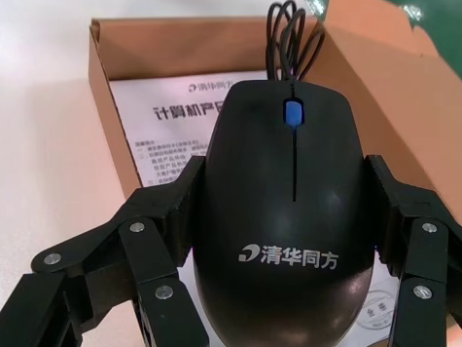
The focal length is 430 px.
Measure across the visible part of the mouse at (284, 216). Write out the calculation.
Actual span ≈ 5.4 cm
Edges: (198, 222), (366, 212)
Span in the image = √((366 − 198)² + (222 − 212)²) = 168 px
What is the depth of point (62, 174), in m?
0.248
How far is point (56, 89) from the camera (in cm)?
28.1
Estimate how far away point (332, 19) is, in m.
0.329
